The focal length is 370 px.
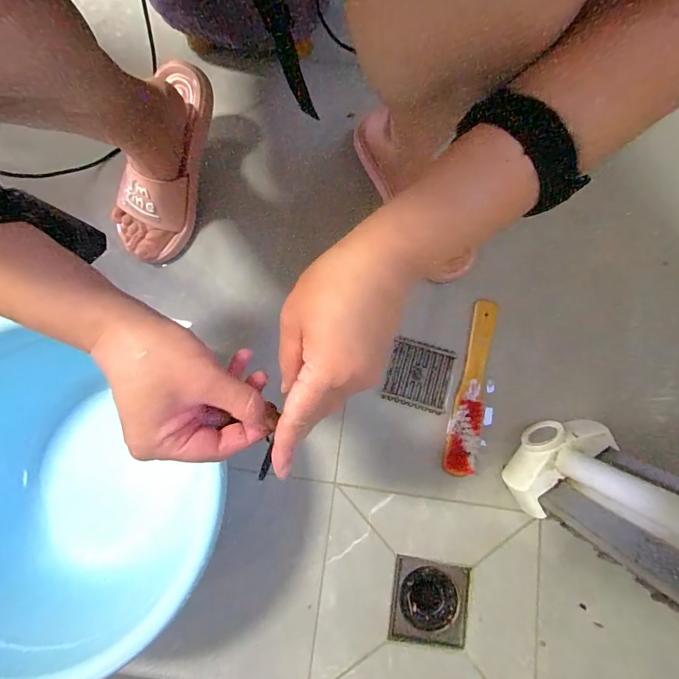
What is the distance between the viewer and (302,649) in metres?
0.461

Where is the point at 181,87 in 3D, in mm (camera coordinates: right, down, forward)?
(-210, -335, 496)

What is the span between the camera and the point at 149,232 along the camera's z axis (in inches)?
20.61

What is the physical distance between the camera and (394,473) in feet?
1.640

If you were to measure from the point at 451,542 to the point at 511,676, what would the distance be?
0.161 meters

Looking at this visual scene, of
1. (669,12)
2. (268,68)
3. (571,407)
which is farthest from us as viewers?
(268,68)

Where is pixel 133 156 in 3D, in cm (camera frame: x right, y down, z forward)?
(-25.0, -22.3, 45.5)

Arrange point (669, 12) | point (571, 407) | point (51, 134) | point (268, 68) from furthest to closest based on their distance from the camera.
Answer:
point (51, 134)
point (268, 68)
point (571, 407)
point (669, 12)

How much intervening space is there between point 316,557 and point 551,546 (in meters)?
0.300

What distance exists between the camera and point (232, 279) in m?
0.549

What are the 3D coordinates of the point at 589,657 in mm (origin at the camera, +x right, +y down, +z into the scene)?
(302, 385, 452)

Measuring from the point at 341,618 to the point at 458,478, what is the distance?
0.229 meters

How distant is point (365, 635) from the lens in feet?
1.534

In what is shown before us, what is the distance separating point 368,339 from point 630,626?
54.5cm

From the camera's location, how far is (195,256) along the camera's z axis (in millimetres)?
560

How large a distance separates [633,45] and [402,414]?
1.361 feet

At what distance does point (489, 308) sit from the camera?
1.704 feet

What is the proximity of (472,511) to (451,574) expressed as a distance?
0.286ft

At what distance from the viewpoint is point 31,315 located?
21.8cm

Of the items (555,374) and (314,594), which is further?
(555,374)

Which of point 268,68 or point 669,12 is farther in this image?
point 268,68

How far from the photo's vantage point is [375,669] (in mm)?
458

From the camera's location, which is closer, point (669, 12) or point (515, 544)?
point (669, 12)
